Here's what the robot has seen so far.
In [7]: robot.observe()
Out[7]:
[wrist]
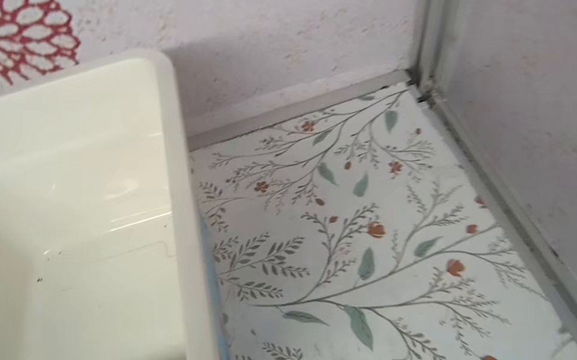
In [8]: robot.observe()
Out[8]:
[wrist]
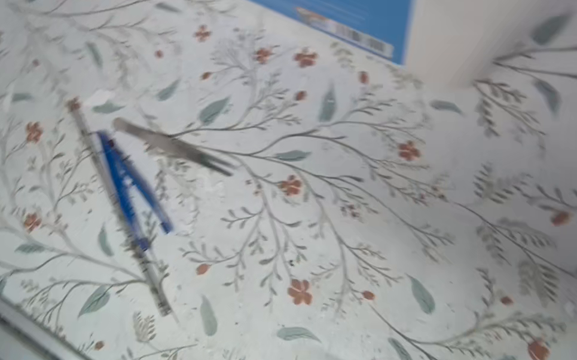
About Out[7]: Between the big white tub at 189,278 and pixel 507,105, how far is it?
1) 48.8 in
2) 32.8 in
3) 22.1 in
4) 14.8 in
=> 4
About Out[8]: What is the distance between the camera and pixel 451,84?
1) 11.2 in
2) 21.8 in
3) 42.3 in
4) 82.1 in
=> 1
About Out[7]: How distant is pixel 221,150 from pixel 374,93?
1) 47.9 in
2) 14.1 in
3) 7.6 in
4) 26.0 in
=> 3
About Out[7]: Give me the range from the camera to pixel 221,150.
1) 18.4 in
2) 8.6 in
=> 1
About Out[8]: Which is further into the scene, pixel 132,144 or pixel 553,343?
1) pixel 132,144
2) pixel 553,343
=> 1
